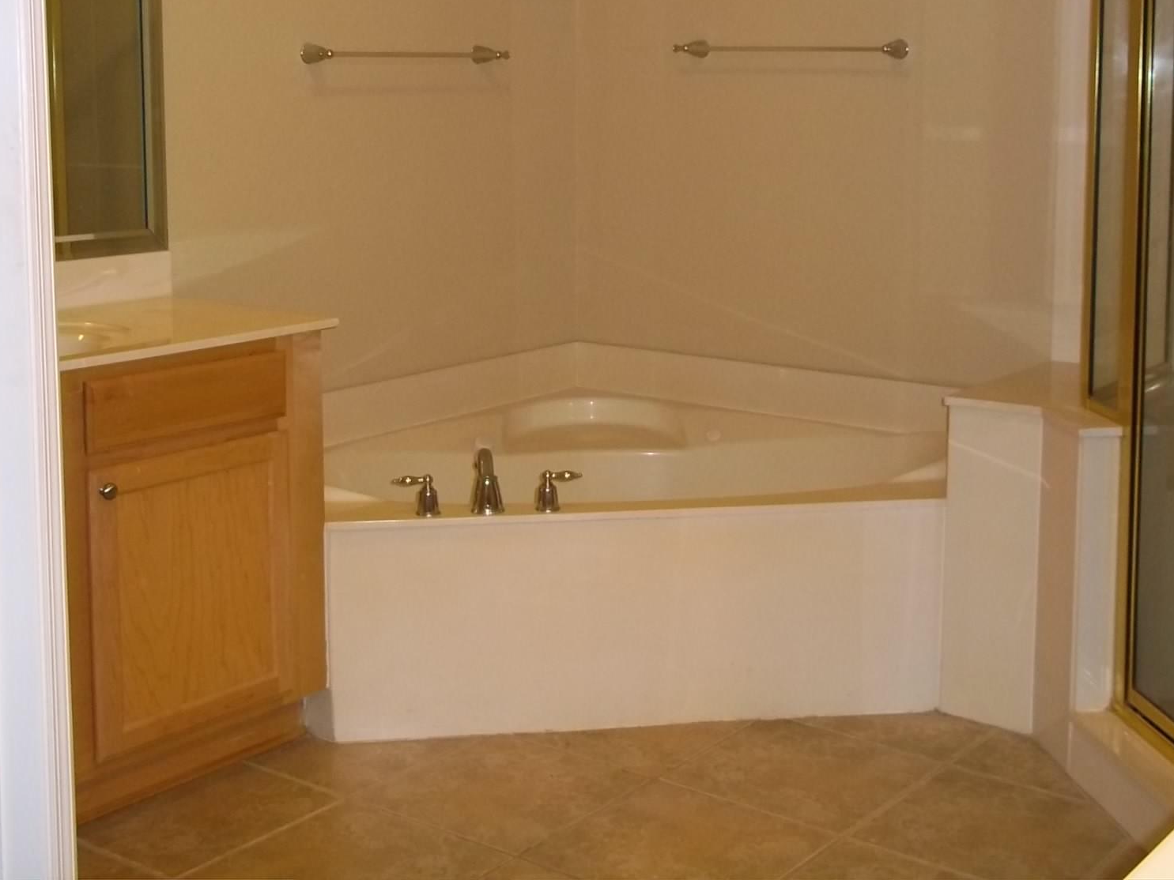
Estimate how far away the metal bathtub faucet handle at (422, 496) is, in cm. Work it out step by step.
Endpoints: (392, 484), (434, 484)
Actual span ≈ 9.0 cm
Span in the image = 434 − 392 = 42 px
Focal length ≈ 1680 px
Depth = focal length × actual span / span in the image = 1680 × 9.0 / 42 = 360.0 cm
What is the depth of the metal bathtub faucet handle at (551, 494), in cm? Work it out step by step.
Endpoints: (565, 469), (536, 512)
Actual span ≈ 11.0 cm
Span in the image = √((565 − 536)² + (512 − 469)²) = 52 px
Depth = focal length × actual span / span in the image = 1680 × 11.0 / 52 = 355.4 cm
